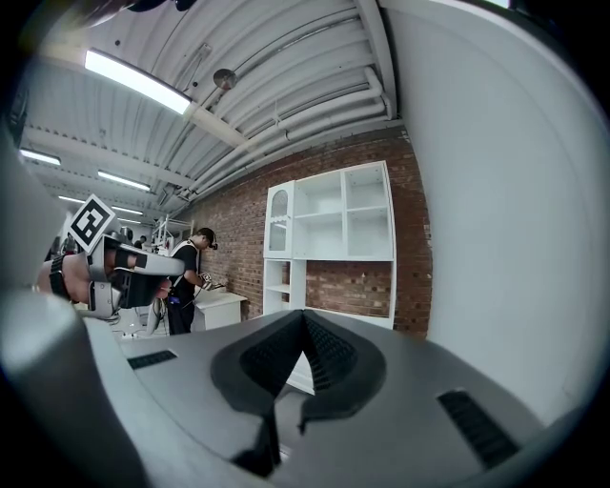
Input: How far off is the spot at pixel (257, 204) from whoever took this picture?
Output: about 180.9 centimetres
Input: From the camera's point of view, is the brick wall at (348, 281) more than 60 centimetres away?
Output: yes
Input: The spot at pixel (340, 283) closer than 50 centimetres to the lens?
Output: no
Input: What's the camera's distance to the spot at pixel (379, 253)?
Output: about 98.4 centimetres
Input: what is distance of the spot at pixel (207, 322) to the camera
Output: about 117.8 centimetres
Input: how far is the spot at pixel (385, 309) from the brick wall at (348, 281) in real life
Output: about 37.2 centimetres
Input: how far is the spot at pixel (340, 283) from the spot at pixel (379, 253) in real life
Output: about 41.7 centimetres
